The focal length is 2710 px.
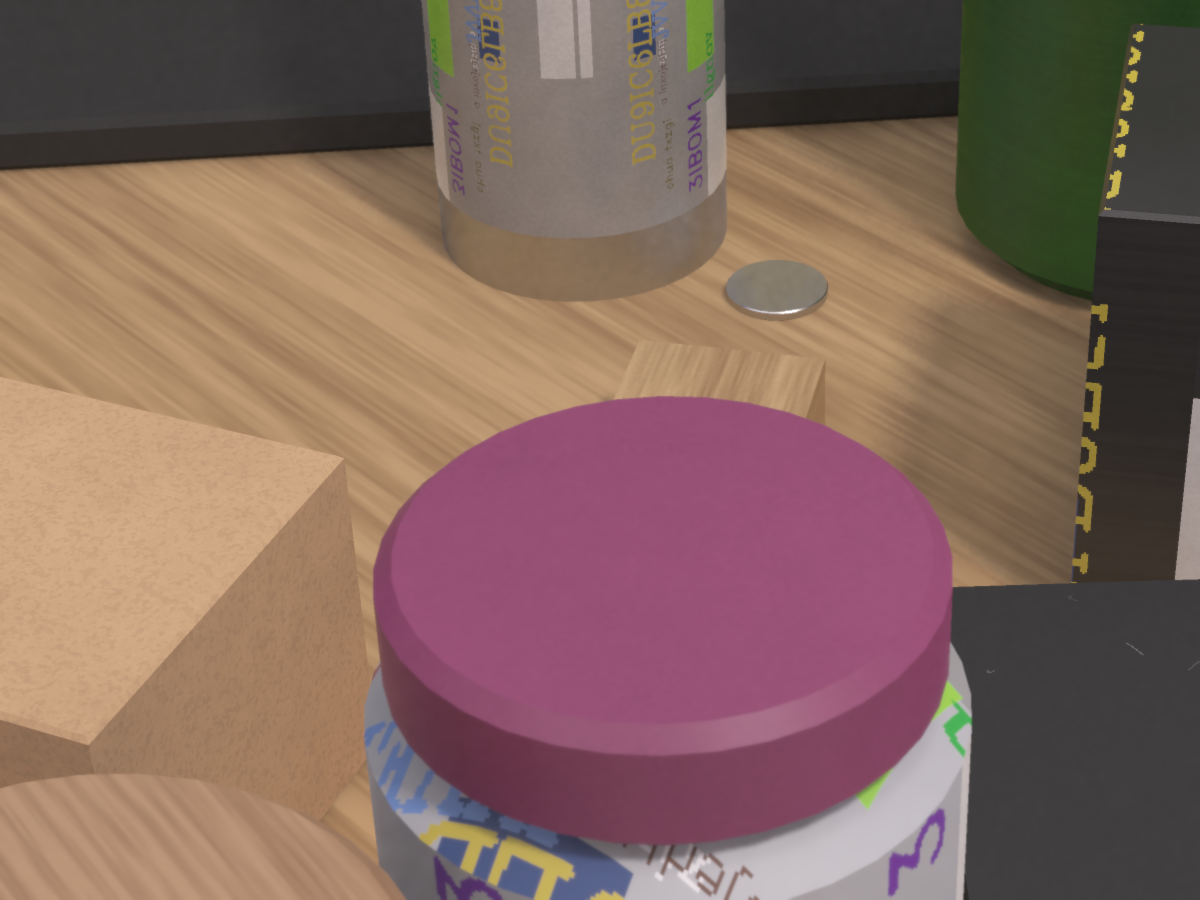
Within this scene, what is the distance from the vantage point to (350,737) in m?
0.43

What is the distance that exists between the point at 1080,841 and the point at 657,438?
0.09 meters

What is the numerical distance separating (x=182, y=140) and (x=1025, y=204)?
0.624 feet

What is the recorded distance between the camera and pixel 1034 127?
0.52 metres

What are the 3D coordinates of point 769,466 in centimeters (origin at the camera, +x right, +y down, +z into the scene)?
(1.7, 0.2, 28.0)

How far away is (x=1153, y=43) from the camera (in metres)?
0.46

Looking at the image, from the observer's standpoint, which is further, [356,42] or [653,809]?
[356,42]

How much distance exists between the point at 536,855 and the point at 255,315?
0.31m

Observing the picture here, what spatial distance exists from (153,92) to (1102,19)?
22.1 centimetres

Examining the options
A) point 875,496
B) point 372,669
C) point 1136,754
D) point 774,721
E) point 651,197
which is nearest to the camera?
point 774,721

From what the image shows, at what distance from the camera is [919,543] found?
0.879ft

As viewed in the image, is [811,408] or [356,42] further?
[356,42]

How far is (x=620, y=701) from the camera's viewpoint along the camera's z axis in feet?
0.82

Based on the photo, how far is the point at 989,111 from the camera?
534 millimetres

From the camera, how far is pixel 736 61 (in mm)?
610

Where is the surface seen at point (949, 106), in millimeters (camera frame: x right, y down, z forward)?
(78, -77, 606)

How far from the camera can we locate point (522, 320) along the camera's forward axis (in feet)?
1.79
